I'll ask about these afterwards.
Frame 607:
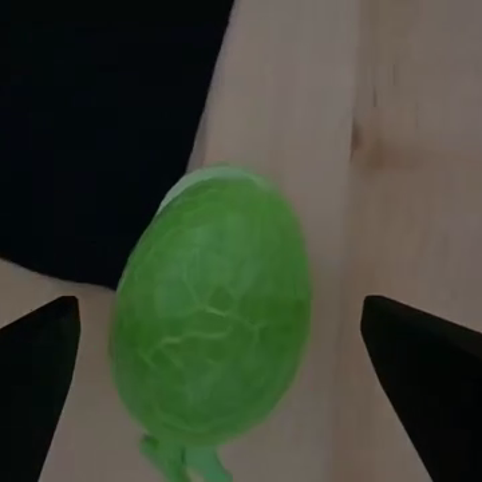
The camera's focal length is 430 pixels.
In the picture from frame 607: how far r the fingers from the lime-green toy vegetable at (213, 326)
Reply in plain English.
0.4 centimetres in a straight line.
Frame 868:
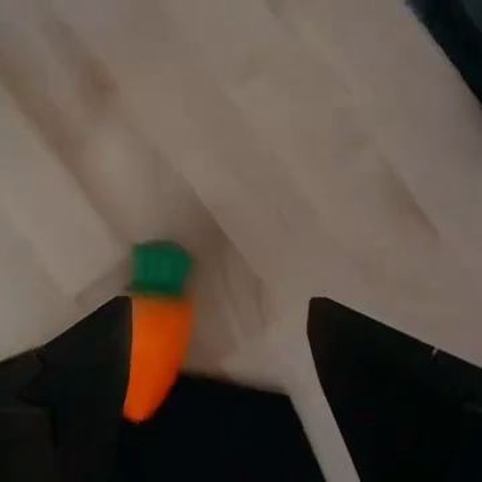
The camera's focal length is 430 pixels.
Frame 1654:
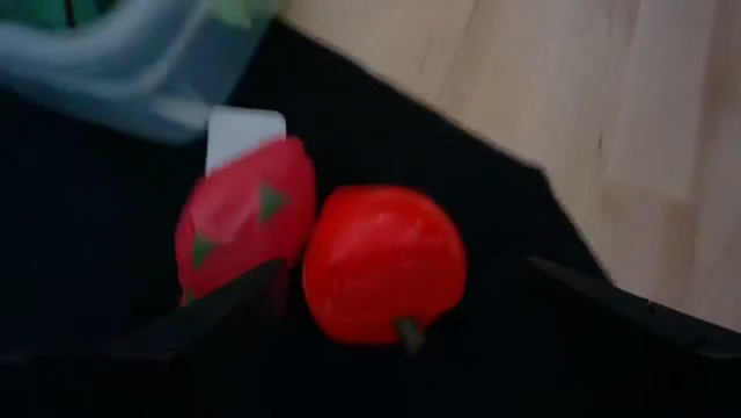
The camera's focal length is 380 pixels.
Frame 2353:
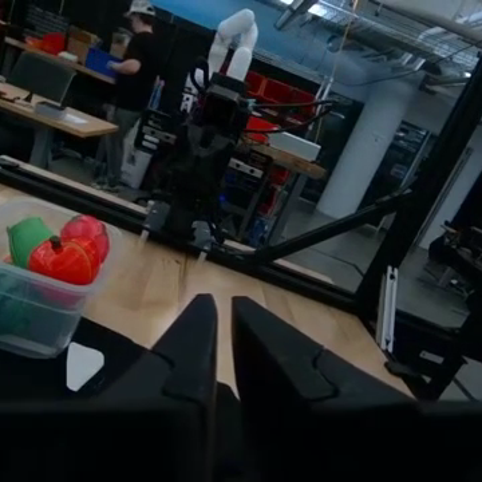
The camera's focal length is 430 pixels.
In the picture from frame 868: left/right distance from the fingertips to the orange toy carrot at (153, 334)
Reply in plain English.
2.6 centimetres left or so.
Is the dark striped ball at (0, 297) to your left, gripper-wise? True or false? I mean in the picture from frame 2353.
true
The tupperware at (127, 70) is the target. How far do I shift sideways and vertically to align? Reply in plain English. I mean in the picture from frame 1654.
9.1 centimetres left and 5.7 centimetres up, then it's aligned.
